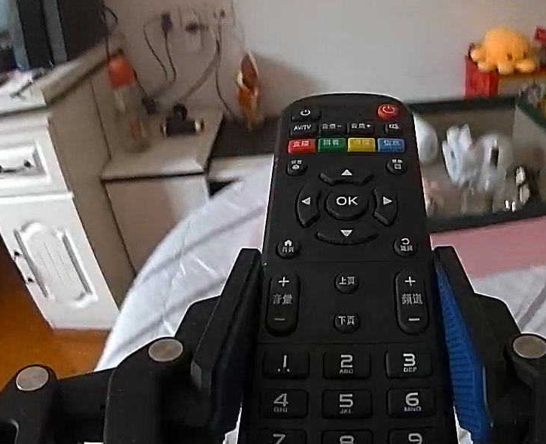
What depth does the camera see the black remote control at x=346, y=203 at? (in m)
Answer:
About 0.119 metres.
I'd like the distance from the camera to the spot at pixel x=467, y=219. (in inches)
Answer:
About 12.0 inches.
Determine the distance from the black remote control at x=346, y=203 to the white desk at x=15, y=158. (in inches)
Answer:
About 42.2 inches.
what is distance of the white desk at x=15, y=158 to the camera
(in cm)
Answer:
About 97.4 centimetres.
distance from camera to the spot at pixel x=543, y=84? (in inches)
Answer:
About 45.2 inches.
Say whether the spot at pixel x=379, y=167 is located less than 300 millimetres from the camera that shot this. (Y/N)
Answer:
Y.
